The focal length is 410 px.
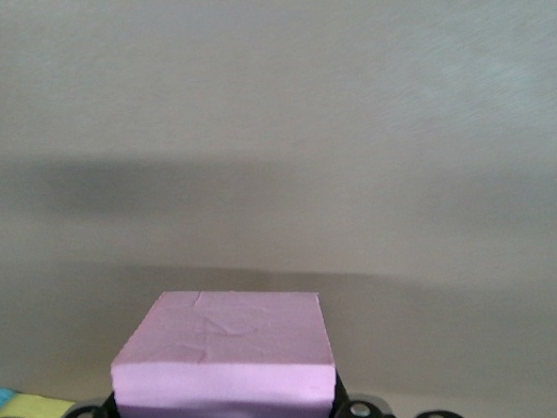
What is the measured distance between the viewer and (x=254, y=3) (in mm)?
197

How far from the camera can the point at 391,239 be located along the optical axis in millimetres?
214

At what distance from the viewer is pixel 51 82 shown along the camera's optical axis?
0.21 metres

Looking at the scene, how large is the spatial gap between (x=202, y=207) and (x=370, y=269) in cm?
9.4

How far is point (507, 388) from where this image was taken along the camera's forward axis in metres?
0.23

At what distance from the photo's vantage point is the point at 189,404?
0.350ft

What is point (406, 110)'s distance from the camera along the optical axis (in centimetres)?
20.1

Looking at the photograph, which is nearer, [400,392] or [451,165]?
[451,165]

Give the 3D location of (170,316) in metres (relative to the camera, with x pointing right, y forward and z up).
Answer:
(-0.035, 0.133, -0.035)

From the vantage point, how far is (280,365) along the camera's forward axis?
0.11 m

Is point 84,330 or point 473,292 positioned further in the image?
point 84,330

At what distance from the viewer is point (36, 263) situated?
23.1 centimetres

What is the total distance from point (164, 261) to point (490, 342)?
181 mm

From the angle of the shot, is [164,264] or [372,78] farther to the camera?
[164,264]

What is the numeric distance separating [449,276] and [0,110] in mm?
254

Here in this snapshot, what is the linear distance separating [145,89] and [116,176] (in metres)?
0.05

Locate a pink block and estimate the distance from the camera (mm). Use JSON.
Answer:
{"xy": [222, 360], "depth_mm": 107}

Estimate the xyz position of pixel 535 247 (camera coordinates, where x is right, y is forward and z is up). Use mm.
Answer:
(129, 210, -20)
